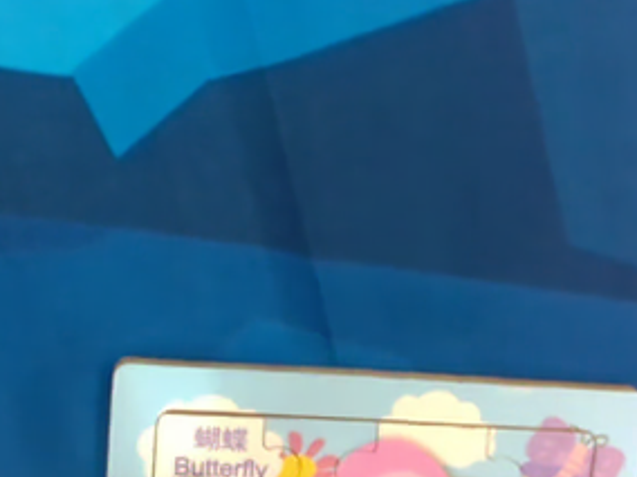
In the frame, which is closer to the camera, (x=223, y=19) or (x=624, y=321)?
(x=223, y=19)

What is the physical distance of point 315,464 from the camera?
0.279 m

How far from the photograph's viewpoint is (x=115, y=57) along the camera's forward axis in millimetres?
251

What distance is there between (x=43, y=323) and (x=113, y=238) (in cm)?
2.9

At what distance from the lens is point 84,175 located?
256mm

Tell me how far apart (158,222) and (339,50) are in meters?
0.064

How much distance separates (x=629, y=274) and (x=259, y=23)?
12.1 cm

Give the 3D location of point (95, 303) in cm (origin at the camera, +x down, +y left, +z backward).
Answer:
(1.7, 5.9, -26.3)

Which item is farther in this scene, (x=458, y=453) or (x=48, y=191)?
(x=458, y=453)

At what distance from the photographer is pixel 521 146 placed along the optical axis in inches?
10.78

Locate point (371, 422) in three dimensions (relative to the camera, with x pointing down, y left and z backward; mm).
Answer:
(50, -14, -280)

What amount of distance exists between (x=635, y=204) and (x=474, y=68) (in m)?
0.058

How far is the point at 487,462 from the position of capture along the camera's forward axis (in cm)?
28.7

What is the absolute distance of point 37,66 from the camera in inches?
9.79

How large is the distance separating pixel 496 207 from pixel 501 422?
0.059m

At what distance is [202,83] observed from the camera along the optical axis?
0.842 feet

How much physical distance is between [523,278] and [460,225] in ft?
0.076

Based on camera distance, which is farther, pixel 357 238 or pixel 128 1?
pixel 357 238

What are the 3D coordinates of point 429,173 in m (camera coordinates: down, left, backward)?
(-0.017, -0.029, -0.271)

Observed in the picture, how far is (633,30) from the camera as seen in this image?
27.3cm

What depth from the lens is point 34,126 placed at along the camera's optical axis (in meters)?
0.251
